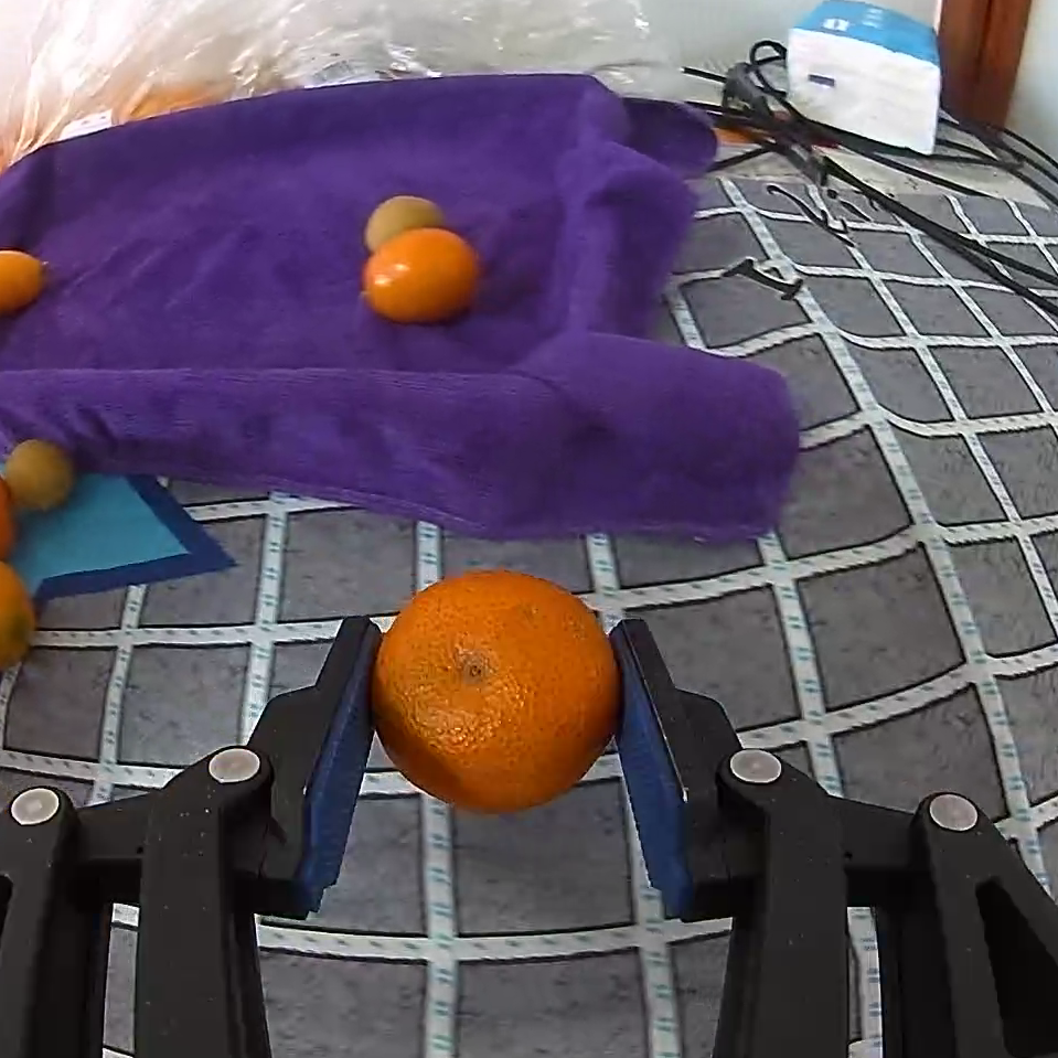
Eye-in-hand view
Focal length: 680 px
- How broad is the small orange fruit at (423, 273)? [millimeters] Answer in JSON.
- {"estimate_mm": 37}
- In this picture, how far from the camera is the round orange at (495, 681)? [millimeters] Answer in JSON.
- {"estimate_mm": 95}
- What's the distance from my viewpoint to the purple towel? [millimeters] Answer in JSON.
- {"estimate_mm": 228}
- Can you measure the purple towel at (202, 332) to the small orange fruit at (423, 273)? [millimeters] Answer in JSON.
- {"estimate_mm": 89}
